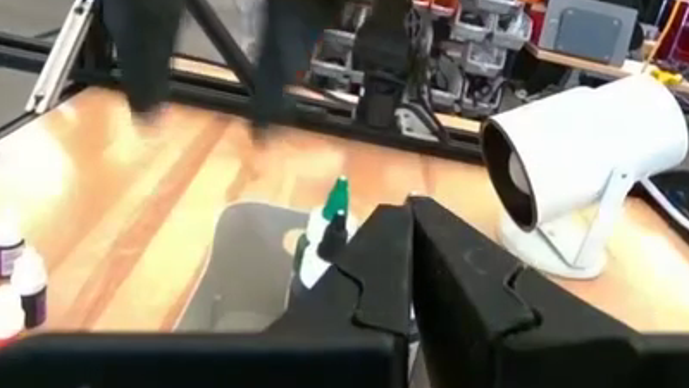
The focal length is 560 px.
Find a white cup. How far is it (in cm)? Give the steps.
Position in the image: (584, 161)
Edges: (503, 208), (687, 150)
Apparent size = sqrt((687 - 503)^2 + (208 - 150)^2) = 193 px
True size: about 16.3 cm
Depth = focal length * true size / apparent size = 560 * 16.3 / 193 = 47.3 cm
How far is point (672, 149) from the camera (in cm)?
46.9
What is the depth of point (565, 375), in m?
0.044
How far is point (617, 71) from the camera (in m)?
2.133
